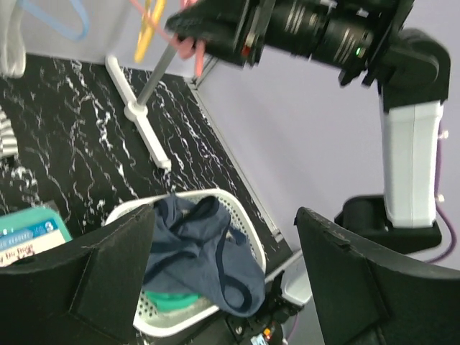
With the gripper as reference, the navy garment near x=200, y=255 sits to the left.
The separation between the fingertips and the basket near x=152, y=323 measures 423 millimeters.
Along the tool axis, the navy garment near x=200, y=255 sits beyond the tool tip by 151 millimeters.
